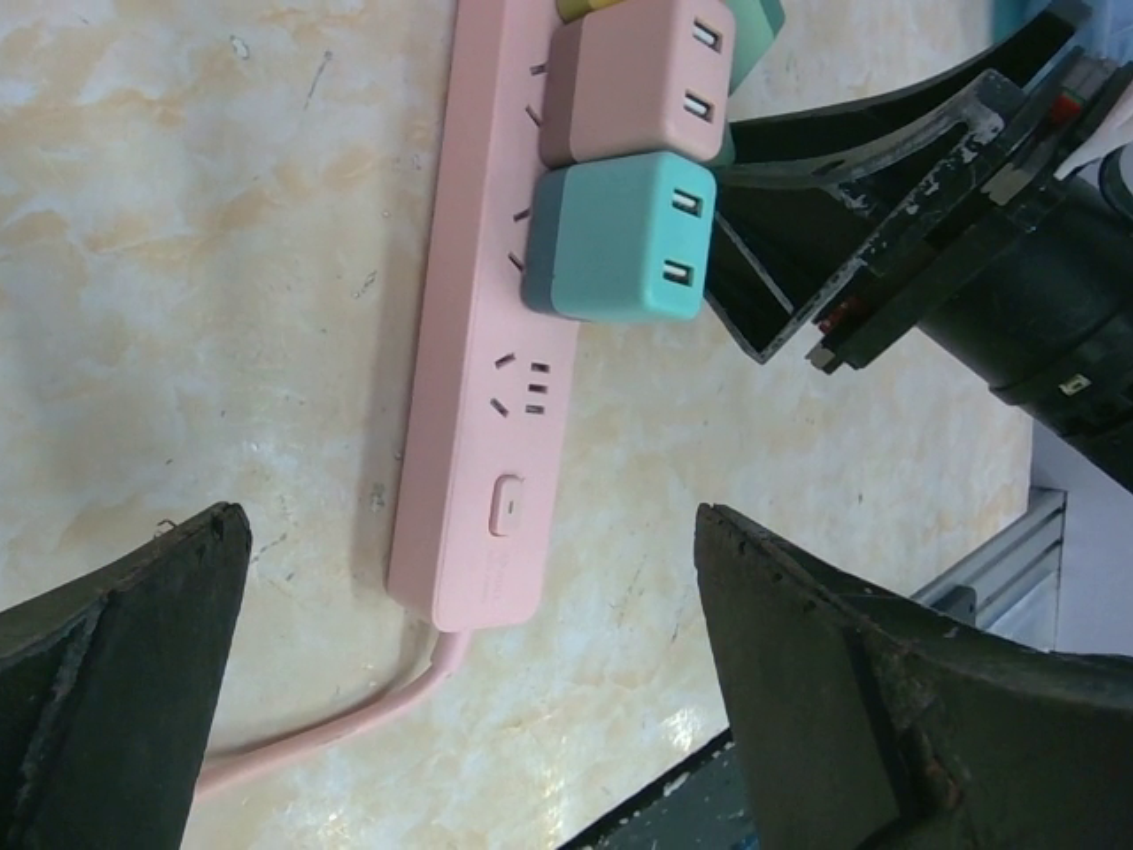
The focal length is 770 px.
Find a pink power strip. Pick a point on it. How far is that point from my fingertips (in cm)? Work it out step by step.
Where the fingertips would meet: at (469, 524), depth ≈ 14.9 cm
Pink power strip: at (496, 353), depth ≈ 22.0 cm
Forward = object depth − fingertip depth = 22.0 − 14.9 = 7.1 cm
Right of the fingertips ≈ 0.8 cm
Down from the fingertips ≈ -4.0 cm
Straight-line distance = √(forward² + right² + down²) = √(7.1² + 0.8² + (-4.0)²) = 8.2 cm
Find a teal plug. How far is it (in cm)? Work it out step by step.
Position in the image: (620, 216)
Opposite edges: (532, 225), (708, 246)
Size in the image = √((708 − 532)² + (246 − 225)²) = 177 px
Real size ≈ 4.9 cm
Distance = focal length × real size ÷ size in the image = 770 × 4.9 ÷ 177 = 21.3 cm
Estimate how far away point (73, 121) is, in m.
0.173
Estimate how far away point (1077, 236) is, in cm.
20.0
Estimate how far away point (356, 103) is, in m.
0.216
